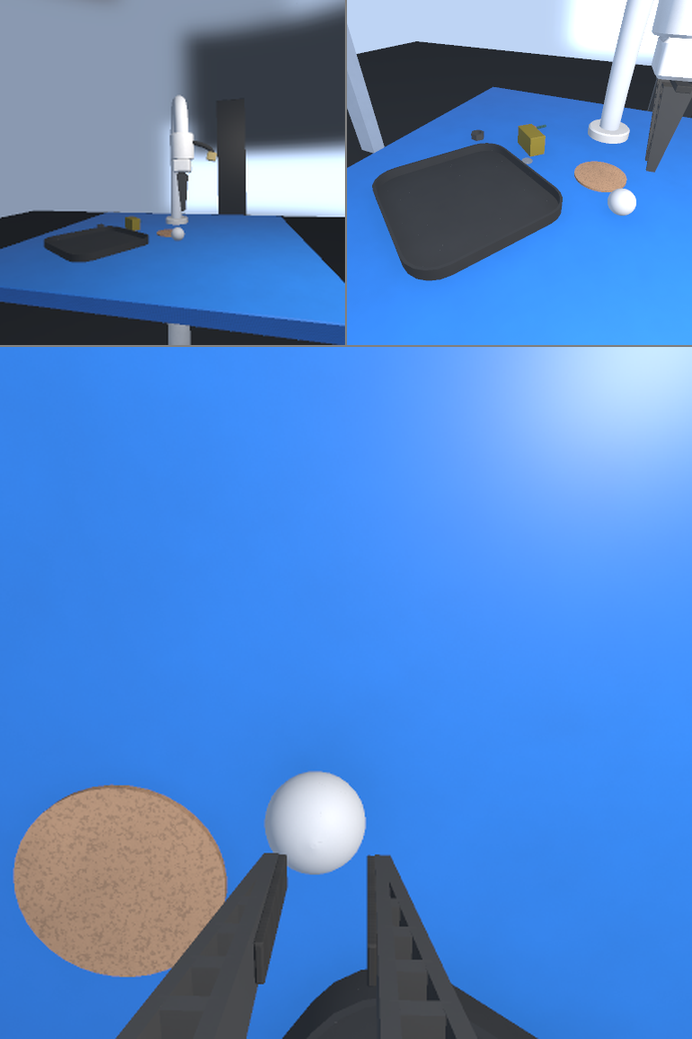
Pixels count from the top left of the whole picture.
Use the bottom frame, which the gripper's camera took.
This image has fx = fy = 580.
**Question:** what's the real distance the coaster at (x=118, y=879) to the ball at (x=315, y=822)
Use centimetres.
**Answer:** 10.2 cm.

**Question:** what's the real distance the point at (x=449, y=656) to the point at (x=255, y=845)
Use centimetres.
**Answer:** 11.7 cm.

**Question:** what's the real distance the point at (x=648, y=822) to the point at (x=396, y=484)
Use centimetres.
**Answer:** 18.1 cm.

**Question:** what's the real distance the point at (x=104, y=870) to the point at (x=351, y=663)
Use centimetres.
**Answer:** 13.9 cm.

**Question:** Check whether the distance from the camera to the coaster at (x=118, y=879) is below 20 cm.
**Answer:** No.

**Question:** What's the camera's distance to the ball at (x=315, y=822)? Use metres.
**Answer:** 0.212 m.

